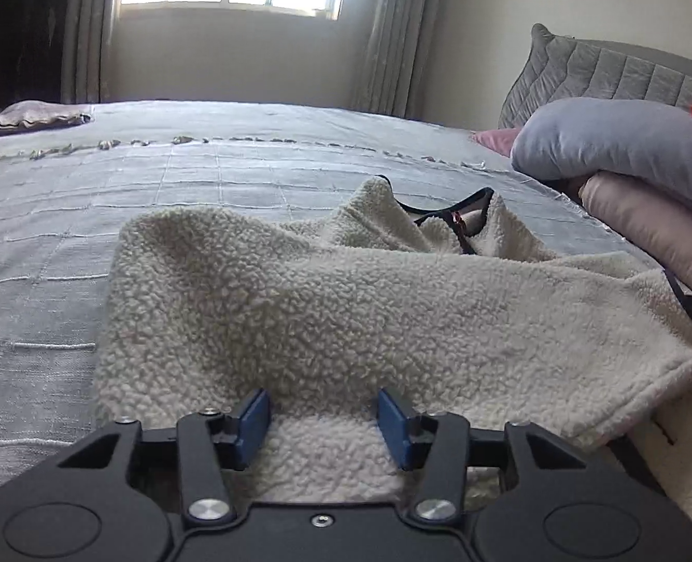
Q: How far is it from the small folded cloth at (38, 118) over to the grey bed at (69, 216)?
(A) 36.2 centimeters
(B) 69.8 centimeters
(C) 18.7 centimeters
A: B
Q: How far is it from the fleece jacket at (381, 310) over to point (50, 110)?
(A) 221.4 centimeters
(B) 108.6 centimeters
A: B
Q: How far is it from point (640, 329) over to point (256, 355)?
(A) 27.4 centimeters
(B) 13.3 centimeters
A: A
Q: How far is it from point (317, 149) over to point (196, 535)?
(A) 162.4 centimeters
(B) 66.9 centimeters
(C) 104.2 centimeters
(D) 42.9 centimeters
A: B
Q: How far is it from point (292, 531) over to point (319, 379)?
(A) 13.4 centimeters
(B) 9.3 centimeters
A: B
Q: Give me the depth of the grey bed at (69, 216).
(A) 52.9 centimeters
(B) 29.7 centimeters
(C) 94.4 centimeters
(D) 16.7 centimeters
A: B
